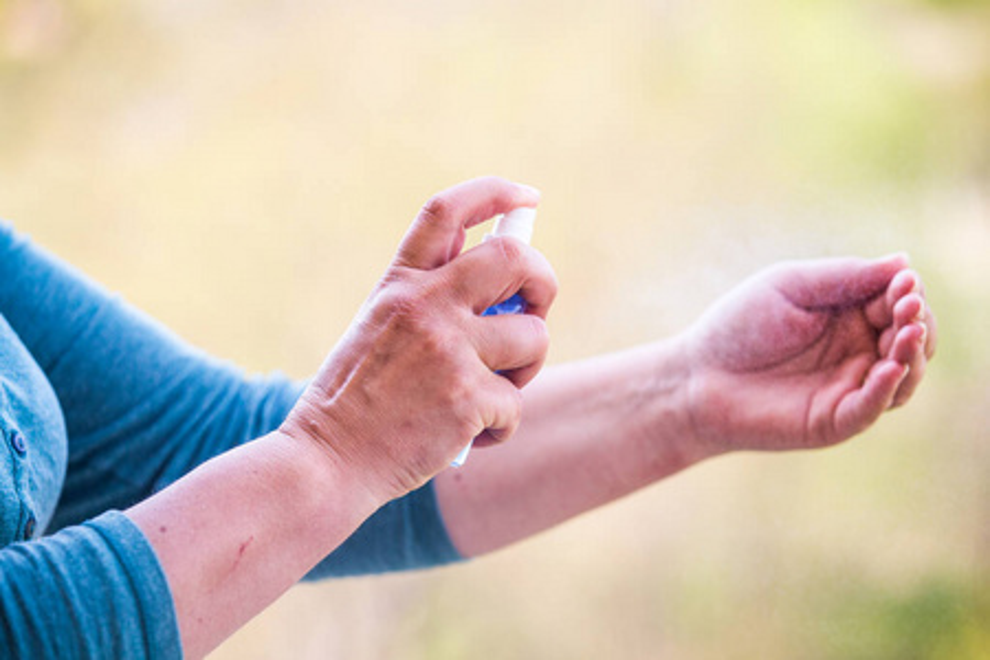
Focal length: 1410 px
From the pump dispenser at (515,302), how far is the point at (106,425)? Give it in meters. Leave out the unit.
0.252

What distance separates the point at (5,513) from the point at (183,542)? Give it in meters. Leave out the unit.
0.108

Judging by depth only, is the point at (5,513) nearer to the viewer than the point at (106,425)?
Yes

How far is the pump dispenser at (515,302) from me, looking through this camera? Give it in meters. Leave out the unit.
0.644

Give me the depth of the point at (183,542). Give it in meters. Leave out the unit.
0.563

How much distance separates the camera from the point at (423,353)? Give it in meters. Leave out the unit.
0.596

